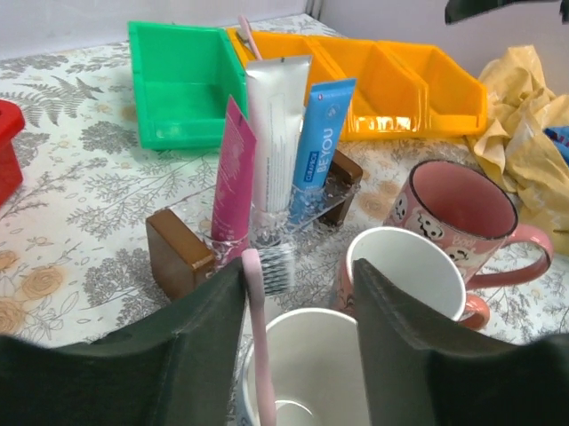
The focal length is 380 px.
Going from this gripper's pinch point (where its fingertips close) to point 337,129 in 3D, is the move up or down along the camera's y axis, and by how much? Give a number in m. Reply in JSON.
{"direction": "up", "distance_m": 0.089}

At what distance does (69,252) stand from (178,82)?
0.302m

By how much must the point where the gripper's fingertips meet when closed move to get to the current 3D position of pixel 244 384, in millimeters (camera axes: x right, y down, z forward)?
(-25, 59, 27)

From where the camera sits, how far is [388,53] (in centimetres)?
56.6

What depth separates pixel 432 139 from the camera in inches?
22.43

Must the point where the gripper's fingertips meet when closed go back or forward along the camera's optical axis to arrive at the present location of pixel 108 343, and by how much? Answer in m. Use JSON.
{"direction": "back", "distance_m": 0.079}

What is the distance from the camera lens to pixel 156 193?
1.304 ft

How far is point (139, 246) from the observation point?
1.145ft

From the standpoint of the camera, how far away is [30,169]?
39.1 centimetres

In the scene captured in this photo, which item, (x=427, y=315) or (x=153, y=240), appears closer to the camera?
(x=427, y=315)

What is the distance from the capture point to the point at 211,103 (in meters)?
0.526

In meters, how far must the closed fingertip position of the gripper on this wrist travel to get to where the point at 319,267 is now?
0.223

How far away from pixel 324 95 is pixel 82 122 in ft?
1.034

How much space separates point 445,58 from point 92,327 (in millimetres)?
612

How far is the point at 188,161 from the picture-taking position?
1.442ft

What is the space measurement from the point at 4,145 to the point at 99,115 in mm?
168

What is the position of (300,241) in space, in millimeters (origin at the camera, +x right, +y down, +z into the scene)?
(16, 29, 384)

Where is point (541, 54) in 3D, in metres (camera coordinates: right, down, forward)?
(0.439, -0.271, 0.623)

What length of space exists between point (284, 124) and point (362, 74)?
0.391 meters

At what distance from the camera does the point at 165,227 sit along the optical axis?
27.0 cm

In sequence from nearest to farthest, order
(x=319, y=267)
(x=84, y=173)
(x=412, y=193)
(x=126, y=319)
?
(x=412, y=193)
(x=126, y=319)
(x=319, y=267)
(x=84, y=173)

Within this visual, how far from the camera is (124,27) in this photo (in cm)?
61.6

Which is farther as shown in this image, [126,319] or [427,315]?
[126,319]

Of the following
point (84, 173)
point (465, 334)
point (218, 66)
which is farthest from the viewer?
point (218, 66)

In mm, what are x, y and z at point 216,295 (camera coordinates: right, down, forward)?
(-18, 22, 104)

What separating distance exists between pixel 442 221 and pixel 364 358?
0.168m

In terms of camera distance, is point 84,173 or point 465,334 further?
point 84,173
